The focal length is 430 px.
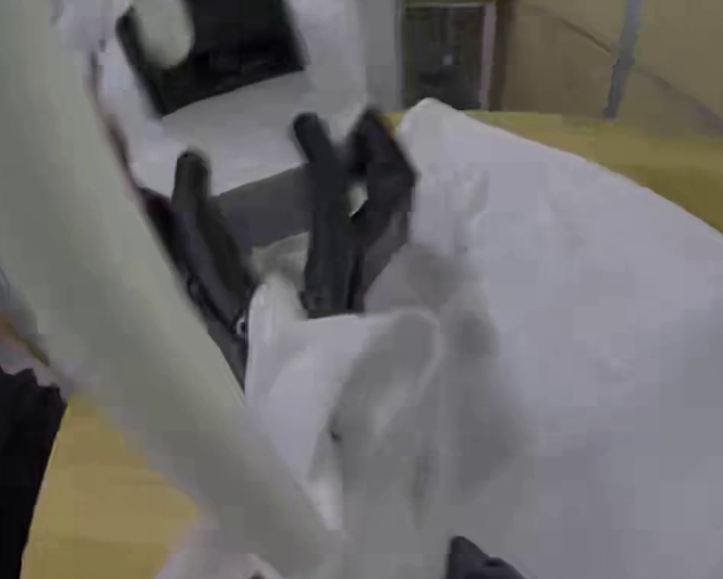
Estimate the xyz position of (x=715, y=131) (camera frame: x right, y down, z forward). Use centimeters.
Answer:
(60.2, -30.6, 56.4)

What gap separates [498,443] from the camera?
0.660 ft

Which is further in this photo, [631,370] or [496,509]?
[631,370]

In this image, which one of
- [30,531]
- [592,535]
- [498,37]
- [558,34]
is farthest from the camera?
[498,37]

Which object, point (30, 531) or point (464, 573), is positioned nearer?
point (464, 573)

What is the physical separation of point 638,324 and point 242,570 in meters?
0.268

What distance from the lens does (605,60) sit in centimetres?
93.6

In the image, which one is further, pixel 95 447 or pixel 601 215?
pixel 601 215

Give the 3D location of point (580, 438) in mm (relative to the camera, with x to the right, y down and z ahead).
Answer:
(113, 74, 195)

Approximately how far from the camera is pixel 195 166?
4.65 inches

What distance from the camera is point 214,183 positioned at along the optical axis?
0.116 meters

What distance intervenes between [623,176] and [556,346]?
260mm

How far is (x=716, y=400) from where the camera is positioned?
19.2cm

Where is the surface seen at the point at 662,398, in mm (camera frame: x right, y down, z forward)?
(171, 56, 202)

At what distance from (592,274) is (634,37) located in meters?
0.911

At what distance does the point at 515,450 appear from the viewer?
0.646 feet

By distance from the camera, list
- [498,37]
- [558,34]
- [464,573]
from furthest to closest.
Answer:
[498,37]
[558,34]
[464,573]

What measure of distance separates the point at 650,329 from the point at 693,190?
252mm

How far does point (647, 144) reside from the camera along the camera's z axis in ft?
1.439

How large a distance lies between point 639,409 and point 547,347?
65mm

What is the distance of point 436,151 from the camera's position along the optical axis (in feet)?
1.331

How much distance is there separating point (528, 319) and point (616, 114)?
966 mm

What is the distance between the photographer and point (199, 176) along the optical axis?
0.117 m
